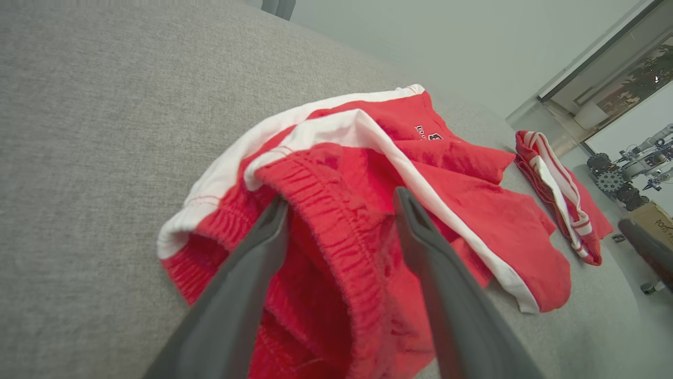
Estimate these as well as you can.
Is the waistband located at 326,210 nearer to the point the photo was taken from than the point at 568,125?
yes
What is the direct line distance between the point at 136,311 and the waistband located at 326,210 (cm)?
It comes to 8.0 centimetres.
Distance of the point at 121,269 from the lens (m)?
I'd say 0.094 metres.
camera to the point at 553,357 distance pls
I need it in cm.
Somewhere near 19.0 centimetres.
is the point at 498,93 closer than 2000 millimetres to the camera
yes
